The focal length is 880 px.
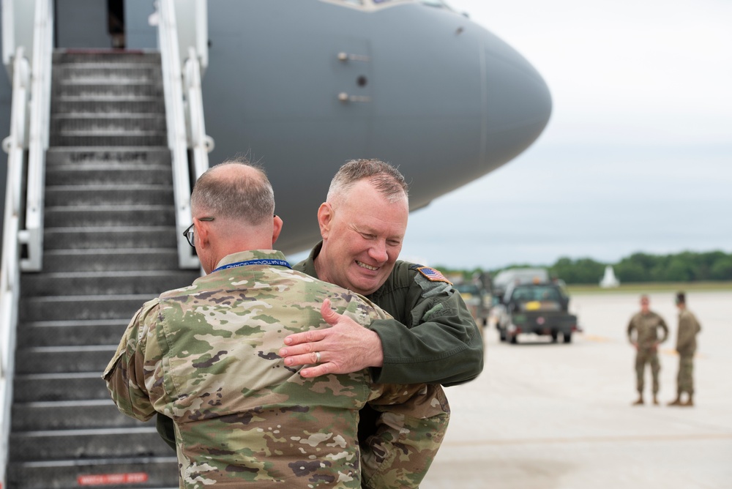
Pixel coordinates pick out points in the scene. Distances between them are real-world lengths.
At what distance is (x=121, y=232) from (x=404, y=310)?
12.4 ft

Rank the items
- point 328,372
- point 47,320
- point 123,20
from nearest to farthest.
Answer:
point 328,372 < point 47,320 < point 123,20

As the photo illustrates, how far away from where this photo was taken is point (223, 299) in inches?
85.4

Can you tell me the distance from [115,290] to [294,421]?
387 centimetres

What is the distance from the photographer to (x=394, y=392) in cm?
229

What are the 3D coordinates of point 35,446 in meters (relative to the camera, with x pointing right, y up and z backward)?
(-1.86, -1.14, -4.99)

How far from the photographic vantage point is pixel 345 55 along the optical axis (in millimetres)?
7660

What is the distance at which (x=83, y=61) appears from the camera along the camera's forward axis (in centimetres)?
749

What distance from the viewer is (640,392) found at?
13344mm

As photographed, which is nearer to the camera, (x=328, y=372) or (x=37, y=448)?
(x=328, y=372)

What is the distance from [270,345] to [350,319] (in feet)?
0.68

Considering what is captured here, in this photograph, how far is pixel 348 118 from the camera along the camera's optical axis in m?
7.71

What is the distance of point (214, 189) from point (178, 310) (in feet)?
1.04

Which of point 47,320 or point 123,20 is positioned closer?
point 47,320

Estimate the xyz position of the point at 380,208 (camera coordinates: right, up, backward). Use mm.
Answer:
(38, 95, -2377)

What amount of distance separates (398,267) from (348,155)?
17.3 feet

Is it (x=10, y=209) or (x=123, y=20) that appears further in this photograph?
(x=123, y=20)

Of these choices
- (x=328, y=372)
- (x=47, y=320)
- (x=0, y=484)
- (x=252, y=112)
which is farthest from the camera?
(x=252, y=112)

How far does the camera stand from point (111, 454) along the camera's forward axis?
5070mm

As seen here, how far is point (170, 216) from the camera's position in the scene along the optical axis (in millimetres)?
6133

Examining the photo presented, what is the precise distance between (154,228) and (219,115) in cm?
165

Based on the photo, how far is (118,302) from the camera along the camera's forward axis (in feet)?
18.4

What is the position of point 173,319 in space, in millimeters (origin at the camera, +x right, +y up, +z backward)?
(-467, -182, -2150)
